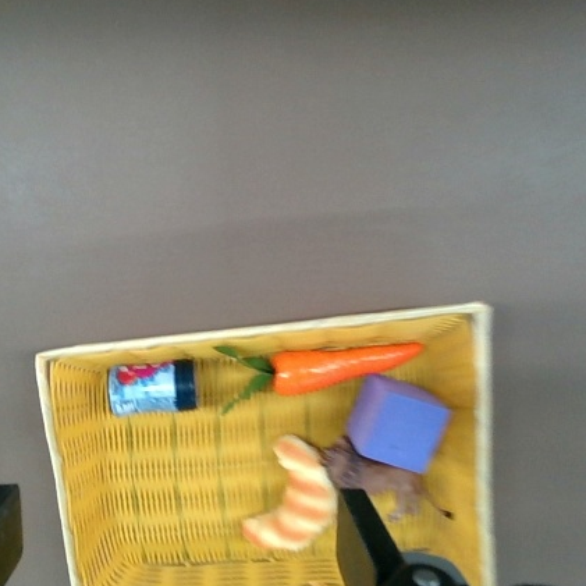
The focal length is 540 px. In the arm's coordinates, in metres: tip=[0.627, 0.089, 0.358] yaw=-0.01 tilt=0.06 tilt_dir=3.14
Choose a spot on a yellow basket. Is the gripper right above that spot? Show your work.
Yellow basket: at (156, 489)
Where the gripper would land: (226, 333)
Error right in the picture: about -0.075 m
Error up in the picture: about -0.172 m
Picture right, in the arm's axes = (cos(yaw), sin(yaw)) = (cos(-0.01), sin(-0.01)) = (1.000, -0.010)
Picture up, in the arm's axes = (-sin(yaw), cos(yaw)) = (0.010, 1.000)
Move = error right * picture right + error up * picture up = -0.075 * (1.000, -0.010) + (-0.172) * (0.010, 1.000) = (-0.077, -0.171) m
Target = tip + move = (0.627, 0.089) + (-0.077, -0.171) = (0.550, -0.082) m
Distance to move = sqrt((-0.077)^2 + (-0.171)^2) = 0.188 m
Lined up (within 0.02 m)? 0.188 >= 0.02, so no
